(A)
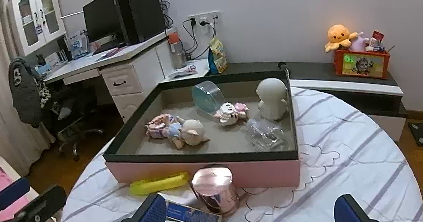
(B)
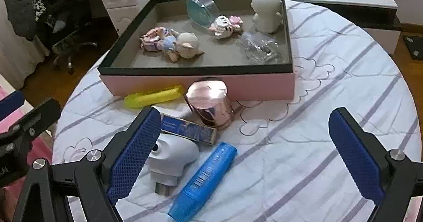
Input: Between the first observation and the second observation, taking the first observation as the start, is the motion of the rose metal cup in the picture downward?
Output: no
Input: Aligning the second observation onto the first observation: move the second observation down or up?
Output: down
